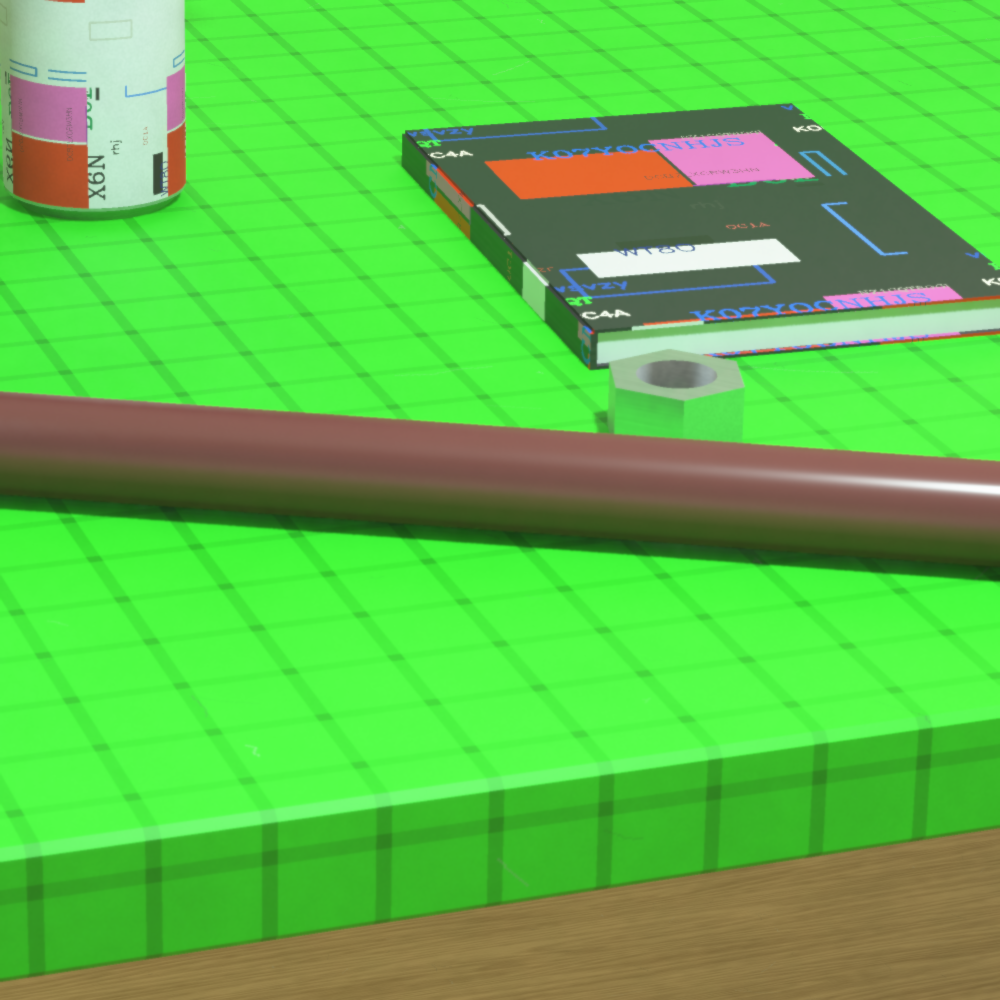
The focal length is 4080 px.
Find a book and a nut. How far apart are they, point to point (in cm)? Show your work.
Book: at (704, 234), depth ~ 113.7 cm
Nut: at (676, 396), depth ~ 100.1 cm
Difference across the image ~ 5.0 cm
Depth difference = 113.7 - 100.1 = 13.6 cm
Distance = sqrt(difference across the image**2 + depth difference**2) = sqrt(5.0**2 + 13.6**2) = 14.5 cm
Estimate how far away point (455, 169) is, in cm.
118.8
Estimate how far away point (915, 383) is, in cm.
106.2
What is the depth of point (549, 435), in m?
0.952
